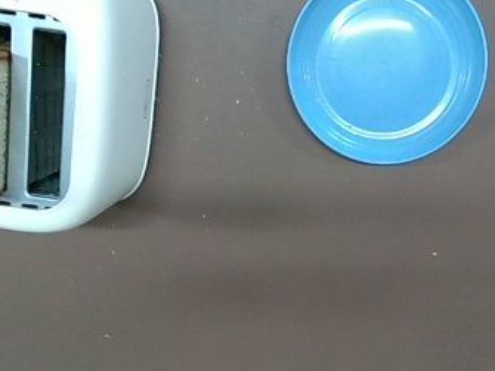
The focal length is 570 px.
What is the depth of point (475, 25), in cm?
55.7
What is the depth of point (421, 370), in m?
0.66
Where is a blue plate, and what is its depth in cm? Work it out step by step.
Pixel: (389, 58)
Endpoints: (288, 62), (486, 62)
Apparent span = 486 − 288 = 198 px
Physical span ≈ 19.6 cm
Depth = focal length × physical span ÷ apparent span = 570 × 19.6 ÷ 198 = 56.4 cm
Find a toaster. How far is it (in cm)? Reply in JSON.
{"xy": [77, 18], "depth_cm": 42.2}
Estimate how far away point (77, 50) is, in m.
0.43
